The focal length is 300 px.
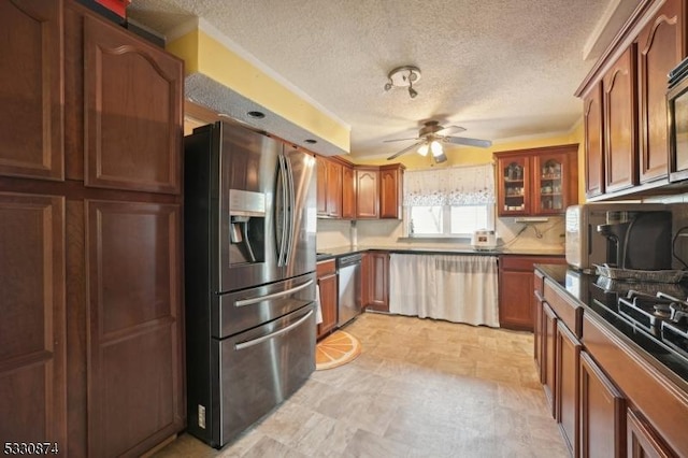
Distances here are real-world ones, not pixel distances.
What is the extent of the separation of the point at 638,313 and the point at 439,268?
9.09ft

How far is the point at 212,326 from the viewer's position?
1.65 meters

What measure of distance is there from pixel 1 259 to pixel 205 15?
59.1 inches

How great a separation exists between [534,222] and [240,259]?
372cm

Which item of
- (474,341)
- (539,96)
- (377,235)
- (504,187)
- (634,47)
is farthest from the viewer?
(377,235)

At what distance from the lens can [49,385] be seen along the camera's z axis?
3.87ft

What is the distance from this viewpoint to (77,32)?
1.24 meters

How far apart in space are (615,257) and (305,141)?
2.67 meters

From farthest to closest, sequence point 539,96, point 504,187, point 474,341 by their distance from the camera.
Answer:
point 504,187 > point 474,341 > point 539,96

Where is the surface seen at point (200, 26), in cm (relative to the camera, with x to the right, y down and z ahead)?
(-83, -117, 170)

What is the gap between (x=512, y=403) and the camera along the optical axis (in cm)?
204

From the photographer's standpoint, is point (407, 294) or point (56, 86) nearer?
point (56, 86)

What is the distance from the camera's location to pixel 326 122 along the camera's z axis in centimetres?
297

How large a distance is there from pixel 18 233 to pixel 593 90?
303cm

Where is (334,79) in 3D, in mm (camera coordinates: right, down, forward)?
(-72, -1184, 2338)

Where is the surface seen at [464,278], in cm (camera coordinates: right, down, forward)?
(150, 62, 367)

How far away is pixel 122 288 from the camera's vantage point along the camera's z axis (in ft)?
4.58

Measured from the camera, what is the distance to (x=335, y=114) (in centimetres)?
308

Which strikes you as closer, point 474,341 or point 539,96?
point 539,96

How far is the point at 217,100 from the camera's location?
6.79ft

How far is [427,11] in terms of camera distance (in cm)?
160

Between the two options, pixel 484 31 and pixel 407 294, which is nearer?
pixel 484 31

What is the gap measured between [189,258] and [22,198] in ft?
2.48
